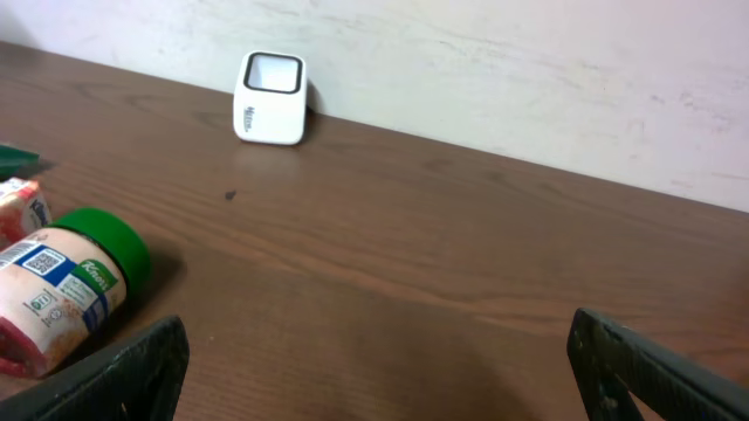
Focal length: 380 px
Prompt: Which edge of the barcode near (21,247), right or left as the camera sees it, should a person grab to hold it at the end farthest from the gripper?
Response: left

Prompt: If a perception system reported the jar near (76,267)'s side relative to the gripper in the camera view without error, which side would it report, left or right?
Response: left

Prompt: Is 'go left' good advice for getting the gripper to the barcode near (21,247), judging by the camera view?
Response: yes

